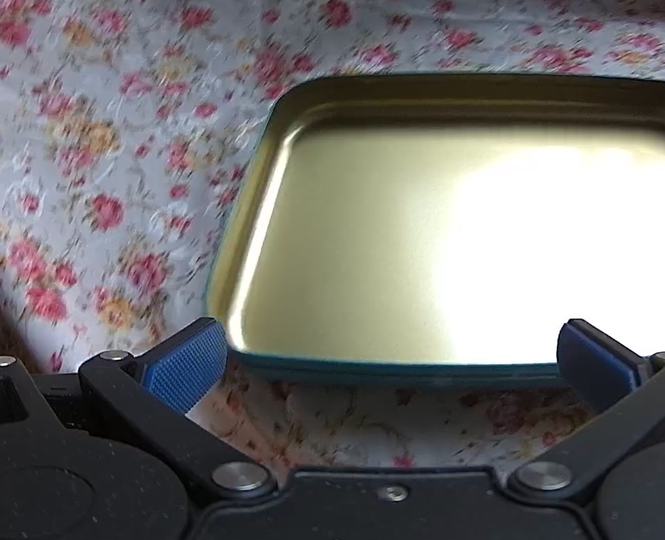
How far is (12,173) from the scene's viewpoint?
0.966 ft

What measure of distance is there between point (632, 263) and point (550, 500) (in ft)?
0.77

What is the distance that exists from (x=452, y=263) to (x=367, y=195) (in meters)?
0.07

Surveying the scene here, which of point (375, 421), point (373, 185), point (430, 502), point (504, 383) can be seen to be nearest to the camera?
point (430, 502)

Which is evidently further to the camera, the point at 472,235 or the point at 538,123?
the point at 538,123

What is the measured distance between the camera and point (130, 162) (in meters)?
0.35

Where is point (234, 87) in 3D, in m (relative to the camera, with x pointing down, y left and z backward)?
(-0.146, 0.082, -0.399)

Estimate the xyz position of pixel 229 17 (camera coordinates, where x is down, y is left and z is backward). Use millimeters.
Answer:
(-212, 94, -401)

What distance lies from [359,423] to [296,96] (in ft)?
0.71

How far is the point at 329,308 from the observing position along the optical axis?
27.3 centimetres

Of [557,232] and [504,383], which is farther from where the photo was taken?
[557,232]

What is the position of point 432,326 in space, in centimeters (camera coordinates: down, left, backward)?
(2.9, -4.9, -25.4)

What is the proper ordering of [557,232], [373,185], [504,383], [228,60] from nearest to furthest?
[504,383] < [557,232] < [373,185] < [228,60]

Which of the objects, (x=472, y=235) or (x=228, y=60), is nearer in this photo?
(x=472, y=235)

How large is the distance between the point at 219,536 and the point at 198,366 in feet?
0.23

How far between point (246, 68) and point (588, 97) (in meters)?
0.27

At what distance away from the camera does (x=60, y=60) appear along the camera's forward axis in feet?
1.10

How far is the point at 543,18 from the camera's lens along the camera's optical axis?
1.314 feet

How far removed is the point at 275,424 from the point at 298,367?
0.04 metres

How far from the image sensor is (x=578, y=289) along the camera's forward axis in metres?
0.25

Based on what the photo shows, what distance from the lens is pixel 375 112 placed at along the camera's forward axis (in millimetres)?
348

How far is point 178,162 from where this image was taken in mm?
360

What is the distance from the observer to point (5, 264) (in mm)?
255
